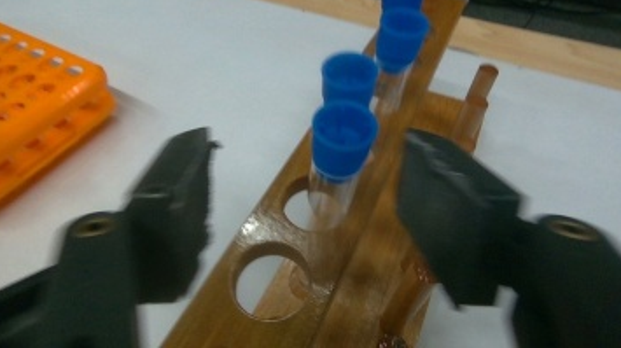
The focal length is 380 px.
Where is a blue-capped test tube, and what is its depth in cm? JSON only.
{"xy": [404, 25], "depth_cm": 13.1}
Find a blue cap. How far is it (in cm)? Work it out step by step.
Position in the image: (343, 123)
Edges: (344, 102), (344, 177)
Span in the image = 177 - 102 = 75 px
True span ≈ 2.0 cm
Depth = focal length · true span / span in the image = 380 · 2.0 / 75 = 10.1 cm
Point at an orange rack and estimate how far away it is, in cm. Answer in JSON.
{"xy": [4, 98], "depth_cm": 24.3}
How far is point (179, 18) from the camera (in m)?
0.40
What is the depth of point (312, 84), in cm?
30.6
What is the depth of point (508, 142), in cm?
25.0
